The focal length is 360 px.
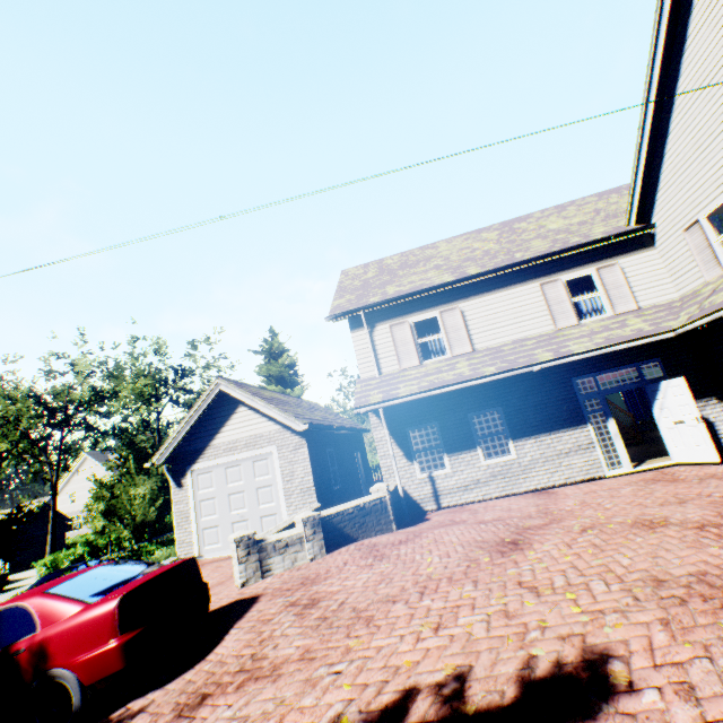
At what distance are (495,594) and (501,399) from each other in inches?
308

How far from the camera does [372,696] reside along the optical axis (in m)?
2.98

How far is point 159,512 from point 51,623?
17226mm

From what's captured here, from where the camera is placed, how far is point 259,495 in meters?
12.3

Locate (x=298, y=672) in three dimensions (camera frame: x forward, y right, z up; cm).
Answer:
(357, -62, -308)

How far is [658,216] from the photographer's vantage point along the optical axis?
1086 centimetres

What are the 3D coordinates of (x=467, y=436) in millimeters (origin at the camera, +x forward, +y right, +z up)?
(11328, 3310, -2354)

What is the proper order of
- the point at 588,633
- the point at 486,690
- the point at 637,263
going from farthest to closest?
the point at 637,263
the point at 588,633
the point at 486,690

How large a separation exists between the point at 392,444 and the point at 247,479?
5191mm

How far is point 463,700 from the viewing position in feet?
8.86

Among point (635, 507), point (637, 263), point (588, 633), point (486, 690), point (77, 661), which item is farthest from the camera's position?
point (637, 263)

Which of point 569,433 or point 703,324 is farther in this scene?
point 569,433

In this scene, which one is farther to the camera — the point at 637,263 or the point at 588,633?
the point at 637,263

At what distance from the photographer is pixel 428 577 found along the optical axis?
5.16 meters

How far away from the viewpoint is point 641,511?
21.5ft

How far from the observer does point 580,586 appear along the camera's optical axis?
395 centimetres

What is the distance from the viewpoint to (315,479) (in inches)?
482

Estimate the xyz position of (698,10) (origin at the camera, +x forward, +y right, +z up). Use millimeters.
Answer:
(8109, 7565, 7869)

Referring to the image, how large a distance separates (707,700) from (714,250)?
11029mm

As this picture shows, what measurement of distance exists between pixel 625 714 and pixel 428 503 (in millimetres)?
9164

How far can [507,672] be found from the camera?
289cm

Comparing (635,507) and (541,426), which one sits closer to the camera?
(635,507)

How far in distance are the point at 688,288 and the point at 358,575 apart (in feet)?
39.1
